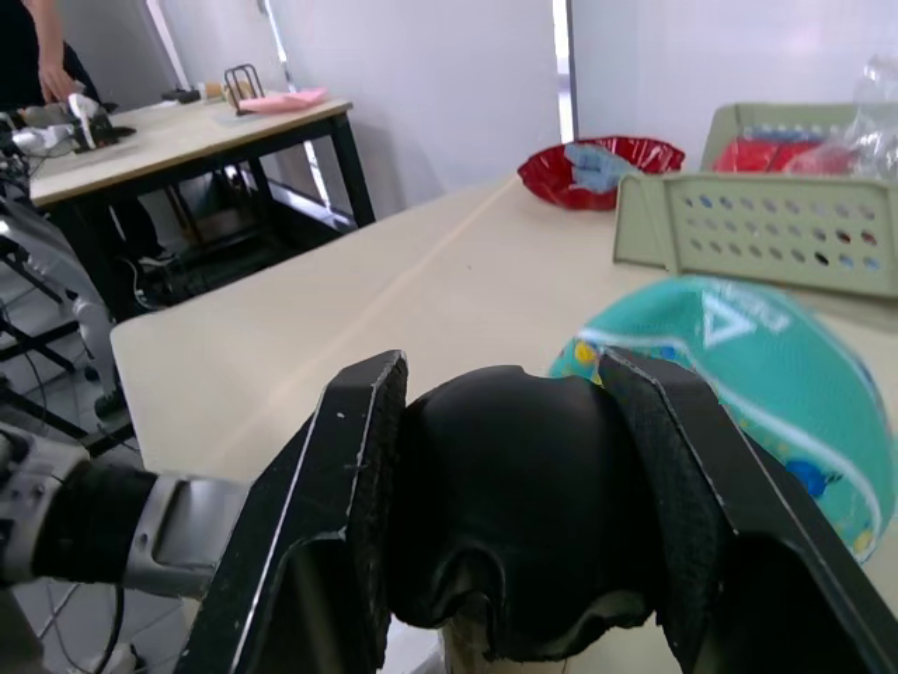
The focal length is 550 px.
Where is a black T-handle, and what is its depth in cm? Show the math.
Location: (497, 520)
Endpoints: (392, 513), (654, 513)
Apparent span = 654 − 392 = 262 px
Actual span ≈ 3.5 cm
Depth = focal length × actual span / apparent span = 550 × 3.5 / 262 = 7.3 cm
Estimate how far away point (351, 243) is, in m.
0.796
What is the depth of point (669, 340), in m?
0.269
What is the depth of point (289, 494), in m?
0.061
